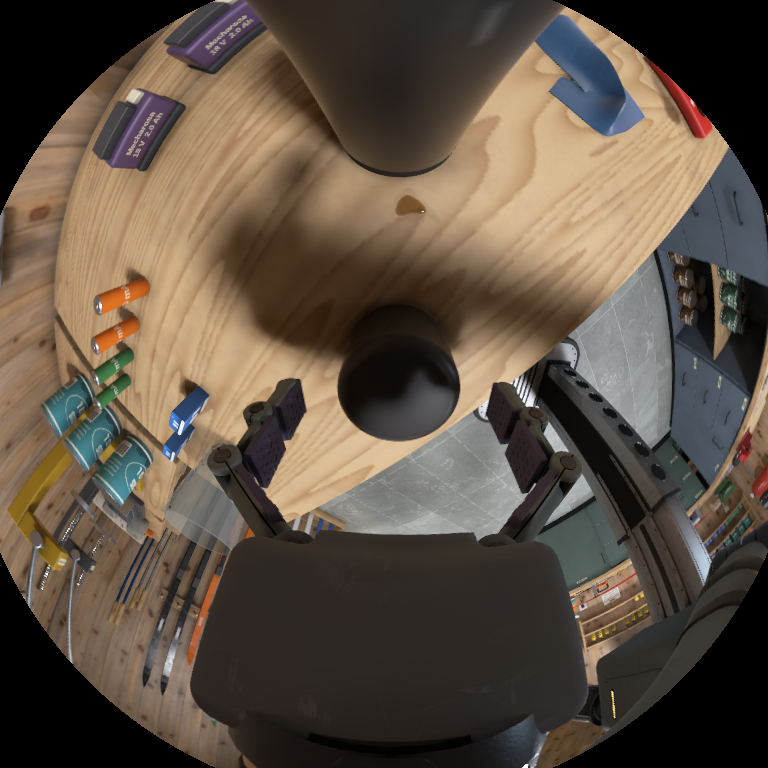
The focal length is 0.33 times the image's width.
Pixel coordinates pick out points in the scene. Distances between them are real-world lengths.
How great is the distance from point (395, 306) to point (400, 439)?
8.6 cm

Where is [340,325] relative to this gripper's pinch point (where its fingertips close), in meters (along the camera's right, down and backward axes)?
(-0.039, -0.050, -0.041)

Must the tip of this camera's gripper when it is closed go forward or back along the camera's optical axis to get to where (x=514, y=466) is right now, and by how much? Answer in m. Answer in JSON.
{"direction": "back", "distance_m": 0.039}

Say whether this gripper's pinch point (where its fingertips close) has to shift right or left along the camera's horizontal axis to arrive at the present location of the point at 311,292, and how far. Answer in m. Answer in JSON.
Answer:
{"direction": "left", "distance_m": 0.059}

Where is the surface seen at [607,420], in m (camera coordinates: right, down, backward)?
(0.651, 0.106, -0.528)

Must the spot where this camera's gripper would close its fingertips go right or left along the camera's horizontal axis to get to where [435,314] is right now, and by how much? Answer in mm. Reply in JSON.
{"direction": "right", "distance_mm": 30}

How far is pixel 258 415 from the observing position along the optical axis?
0.104 m

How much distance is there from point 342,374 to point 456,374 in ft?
0.194

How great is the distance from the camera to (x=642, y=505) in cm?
32.7

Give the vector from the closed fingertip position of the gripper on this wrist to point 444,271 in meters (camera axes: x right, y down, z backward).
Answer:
(0.034, -0.084, -0.018)

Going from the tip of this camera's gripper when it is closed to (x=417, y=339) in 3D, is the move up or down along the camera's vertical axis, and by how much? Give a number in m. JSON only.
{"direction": "up", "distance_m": 0.028}

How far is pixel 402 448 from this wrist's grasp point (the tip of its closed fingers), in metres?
0.116

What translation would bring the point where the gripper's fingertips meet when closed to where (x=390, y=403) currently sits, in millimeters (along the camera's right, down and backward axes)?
(-4, 3, 6)

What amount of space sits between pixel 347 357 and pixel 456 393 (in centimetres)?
6.1

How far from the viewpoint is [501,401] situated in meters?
0.118

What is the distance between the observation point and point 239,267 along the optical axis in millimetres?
157

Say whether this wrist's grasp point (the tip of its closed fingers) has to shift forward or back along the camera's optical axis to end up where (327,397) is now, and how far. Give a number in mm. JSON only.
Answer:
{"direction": "forward", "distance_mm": 74}

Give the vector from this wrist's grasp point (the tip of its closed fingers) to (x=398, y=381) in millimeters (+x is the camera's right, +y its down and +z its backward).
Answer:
(0, -8, 13)

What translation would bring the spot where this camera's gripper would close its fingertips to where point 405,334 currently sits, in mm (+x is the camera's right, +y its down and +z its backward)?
(3, -31, 18)

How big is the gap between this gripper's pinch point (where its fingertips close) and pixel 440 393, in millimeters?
25
